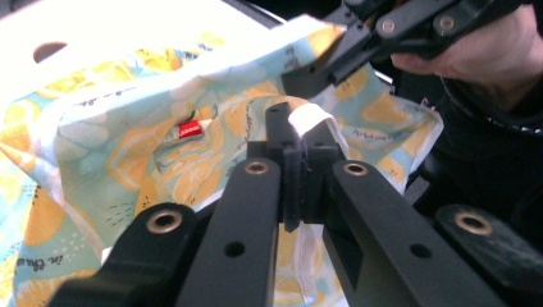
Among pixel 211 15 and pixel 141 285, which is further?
pixel 211 15

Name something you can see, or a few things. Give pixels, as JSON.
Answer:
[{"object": "red label", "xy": [188, 129]}, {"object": "bag", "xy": [128, 147]}]

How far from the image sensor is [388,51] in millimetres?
135

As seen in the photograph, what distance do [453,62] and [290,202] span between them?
0.481 feet

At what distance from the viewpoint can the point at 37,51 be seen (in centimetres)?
36.4

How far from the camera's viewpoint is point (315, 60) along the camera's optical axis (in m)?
0.134

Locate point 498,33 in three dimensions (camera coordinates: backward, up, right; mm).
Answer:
(-151, 66, 125)

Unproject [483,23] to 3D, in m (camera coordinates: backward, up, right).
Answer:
(-0.129, 0.061, 0.099)

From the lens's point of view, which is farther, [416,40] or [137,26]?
[137,26]

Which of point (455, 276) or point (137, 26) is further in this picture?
point (137, 26)

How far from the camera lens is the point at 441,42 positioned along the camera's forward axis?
0.416ft

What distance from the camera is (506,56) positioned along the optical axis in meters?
0.167

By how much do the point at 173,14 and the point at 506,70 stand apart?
1.467 ft

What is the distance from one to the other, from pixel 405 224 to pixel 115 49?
44.4 cm

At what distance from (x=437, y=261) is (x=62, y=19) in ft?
1.738

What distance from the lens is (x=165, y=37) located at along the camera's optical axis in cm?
42.2

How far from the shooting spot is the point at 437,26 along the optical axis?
4.87 inches

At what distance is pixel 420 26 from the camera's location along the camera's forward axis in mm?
128
